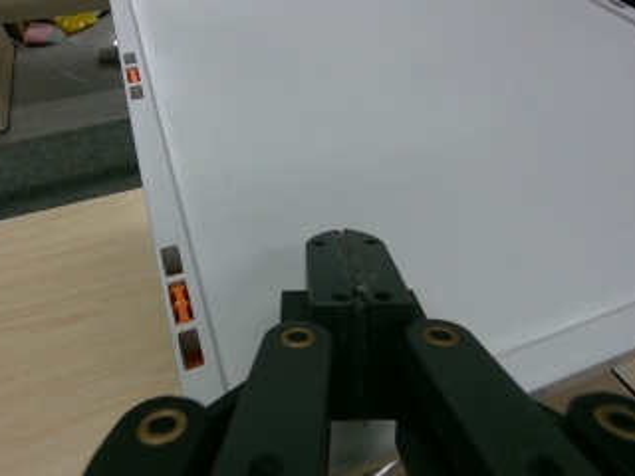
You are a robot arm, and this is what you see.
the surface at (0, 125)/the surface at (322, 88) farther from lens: surface at (0, 125)
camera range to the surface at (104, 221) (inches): 13.5
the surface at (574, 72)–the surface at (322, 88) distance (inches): 4.1
